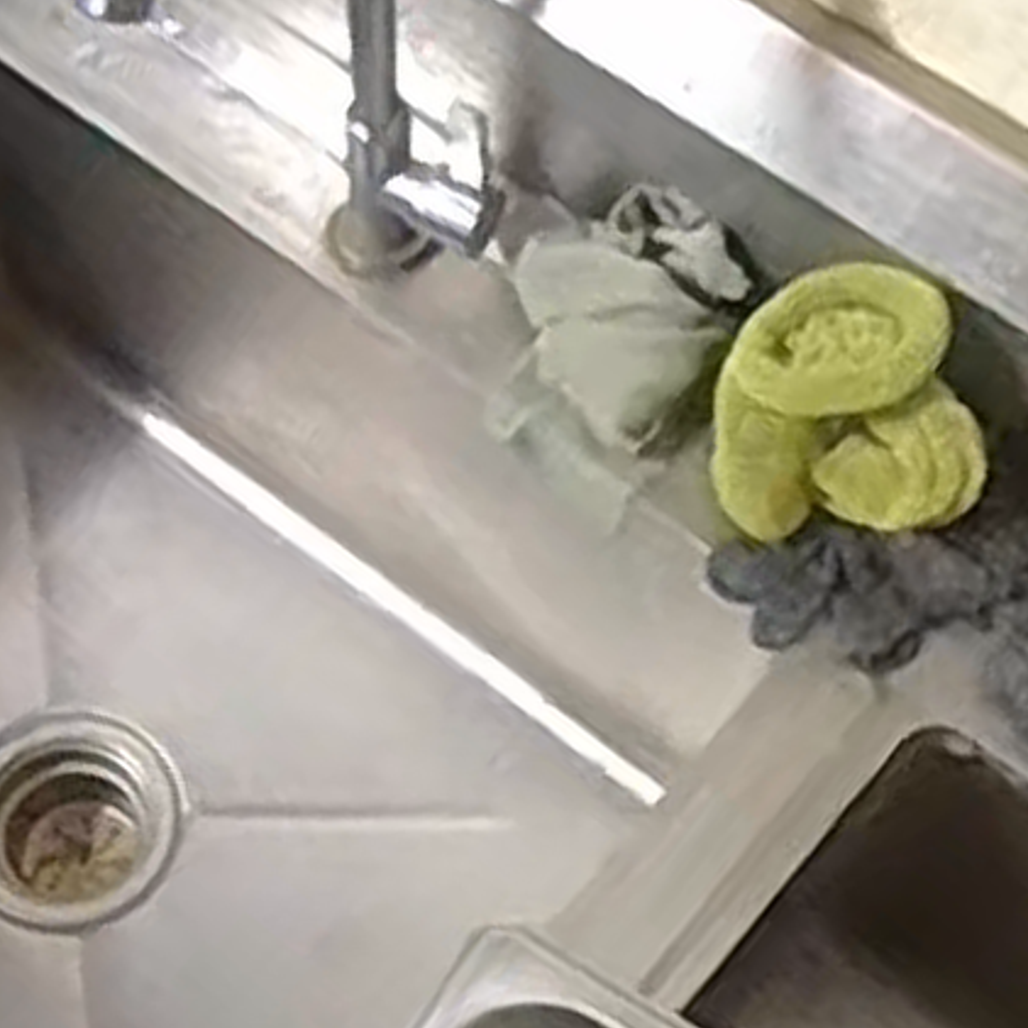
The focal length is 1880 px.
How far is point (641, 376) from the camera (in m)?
0.71
